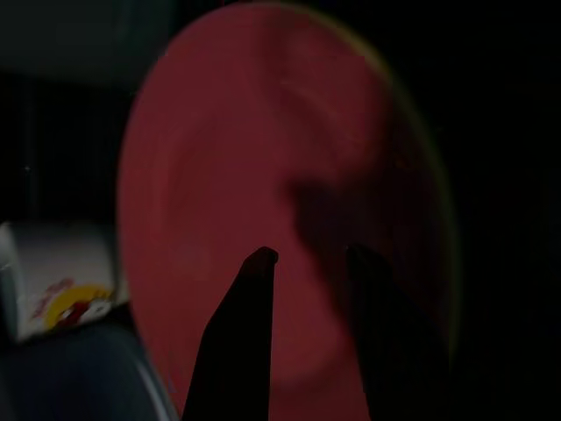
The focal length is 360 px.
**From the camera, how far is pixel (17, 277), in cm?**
About 21.8 cm.

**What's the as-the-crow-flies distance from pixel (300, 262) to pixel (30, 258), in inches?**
Around 7.2 in.

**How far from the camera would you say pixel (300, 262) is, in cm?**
Roughly 14.8 cm.

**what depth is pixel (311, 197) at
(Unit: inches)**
Its depth is about 5.6 in.

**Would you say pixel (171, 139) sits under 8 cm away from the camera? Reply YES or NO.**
NO

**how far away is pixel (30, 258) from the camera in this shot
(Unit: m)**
I'd say 0.223 m.

